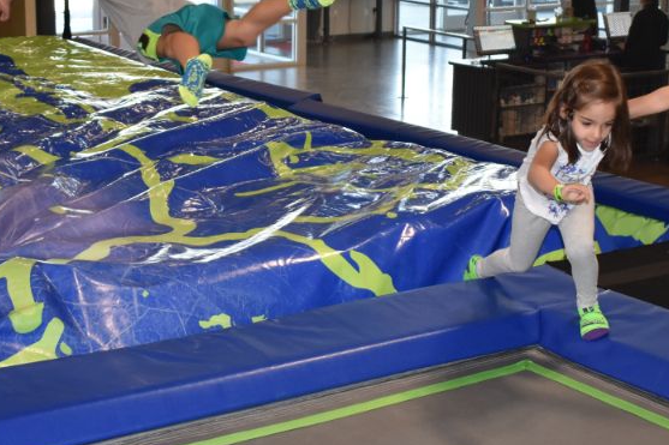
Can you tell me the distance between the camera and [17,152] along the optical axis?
479 cm

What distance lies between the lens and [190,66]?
474 cm

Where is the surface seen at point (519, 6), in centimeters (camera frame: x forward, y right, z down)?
(1626, 232, -271)

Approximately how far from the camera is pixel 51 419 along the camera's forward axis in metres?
2.81

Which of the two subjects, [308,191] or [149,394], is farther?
[308,191]

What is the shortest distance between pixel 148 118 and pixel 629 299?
2521 millimetres

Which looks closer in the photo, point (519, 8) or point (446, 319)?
point (446, 319)

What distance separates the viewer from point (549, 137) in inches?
126

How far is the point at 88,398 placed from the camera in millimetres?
2865

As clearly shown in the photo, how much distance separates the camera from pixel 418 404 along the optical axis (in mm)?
3102

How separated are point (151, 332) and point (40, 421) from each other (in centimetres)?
77

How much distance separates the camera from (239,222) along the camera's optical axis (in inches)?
161

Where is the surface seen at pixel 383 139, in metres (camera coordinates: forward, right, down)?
(5.66, 0.21, -0.36)

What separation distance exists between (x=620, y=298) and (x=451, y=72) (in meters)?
10.8

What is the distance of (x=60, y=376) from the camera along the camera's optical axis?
301 cm

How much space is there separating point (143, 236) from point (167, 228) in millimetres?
111

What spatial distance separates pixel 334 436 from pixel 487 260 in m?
0.93

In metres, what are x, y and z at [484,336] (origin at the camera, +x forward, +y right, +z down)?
(3.35, 0.38, 0.29)

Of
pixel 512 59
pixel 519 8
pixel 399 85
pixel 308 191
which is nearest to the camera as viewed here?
pixel 308 191

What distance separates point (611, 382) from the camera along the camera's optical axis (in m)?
3.23

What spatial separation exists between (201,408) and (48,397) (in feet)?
1.15

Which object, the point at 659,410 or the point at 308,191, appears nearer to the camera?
the point at 659,410

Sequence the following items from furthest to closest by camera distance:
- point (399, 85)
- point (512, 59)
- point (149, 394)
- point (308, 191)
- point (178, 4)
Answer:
point (399, 85), point (512, 59), point (178, 4), point (308, 191), point (149, 394)
